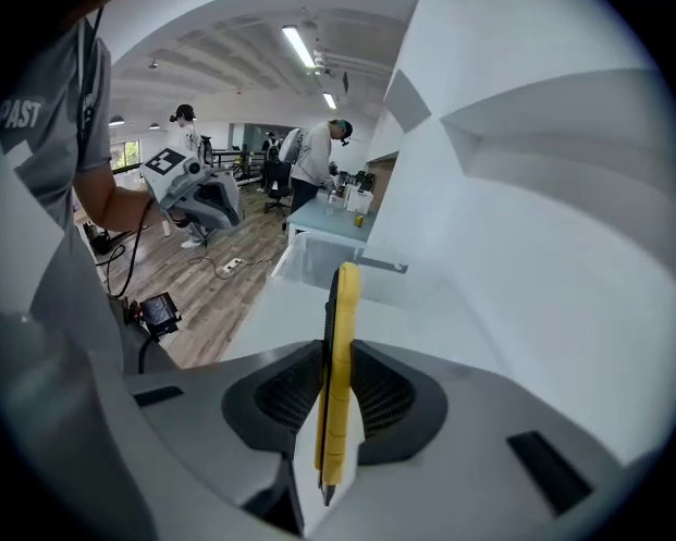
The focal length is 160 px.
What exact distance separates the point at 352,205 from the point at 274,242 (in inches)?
47.71

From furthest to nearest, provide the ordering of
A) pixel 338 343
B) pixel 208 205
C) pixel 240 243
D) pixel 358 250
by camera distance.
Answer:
1. pixel 240 243
2. pixel 358 250
3. pixel 208 205
4. pixel 338 343

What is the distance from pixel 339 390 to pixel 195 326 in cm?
148.2

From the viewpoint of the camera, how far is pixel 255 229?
7.568 feet

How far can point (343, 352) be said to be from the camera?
100 mm

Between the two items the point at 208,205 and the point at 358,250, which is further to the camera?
the point at 358,250

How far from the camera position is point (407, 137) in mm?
626

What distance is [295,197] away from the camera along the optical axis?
1.64 meters

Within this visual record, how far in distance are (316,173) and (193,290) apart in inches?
63.29

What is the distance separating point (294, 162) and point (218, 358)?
1857 mm

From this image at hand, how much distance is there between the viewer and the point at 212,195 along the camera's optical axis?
19.0cm

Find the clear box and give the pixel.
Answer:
(307, 260)

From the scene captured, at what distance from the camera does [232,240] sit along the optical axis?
1963 millimetres

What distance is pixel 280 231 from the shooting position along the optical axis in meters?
2.42

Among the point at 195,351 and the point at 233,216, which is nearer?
the point at 233,216

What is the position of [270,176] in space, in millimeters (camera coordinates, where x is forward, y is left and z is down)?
(2387, 1119, -1546)

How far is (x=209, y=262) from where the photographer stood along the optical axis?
5.068 feet

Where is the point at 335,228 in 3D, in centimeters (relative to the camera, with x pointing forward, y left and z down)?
(117.3, 1.6, -30.9)
